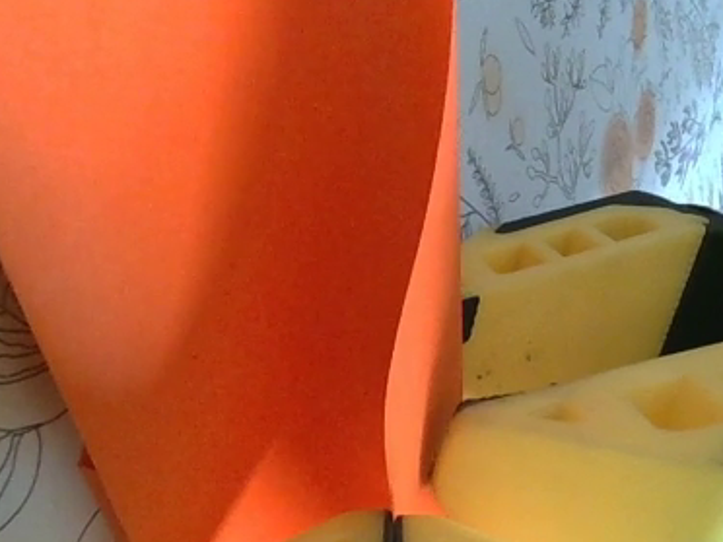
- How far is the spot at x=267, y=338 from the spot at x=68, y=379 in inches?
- As the crow flies, the spot at x=267, y=338 to the spot at x=68, y=379 is 1.0 inches.
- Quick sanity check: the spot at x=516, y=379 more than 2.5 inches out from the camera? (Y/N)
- Y
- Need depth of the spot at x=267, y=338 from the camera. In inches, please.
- Looking through the camera, the spot at x=267, y=338 is about 3.9 inches away.
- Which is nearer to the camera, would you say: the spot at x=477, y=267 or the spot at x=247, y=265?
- Of the spot at x=477, y=267 and the spot at x=247, y=265, the shallower in depth is the spot at x=247, y=265.
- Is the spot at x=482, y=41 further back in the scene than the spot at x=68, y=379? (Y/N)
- Y
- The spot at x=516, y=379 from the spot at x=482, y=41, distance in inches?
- The estimated distance from the spot at x=482, y=41 to the spot at x=516, y=379 is 2.9 inches.
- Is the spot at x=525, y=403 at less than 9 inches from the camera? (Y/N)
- Y
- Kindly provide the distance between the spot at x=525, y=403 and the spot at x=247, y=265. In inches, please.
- A string stretched from the spot at x=525, y=403 to the spot at x=247, y=265 would measure 1.6 inches.
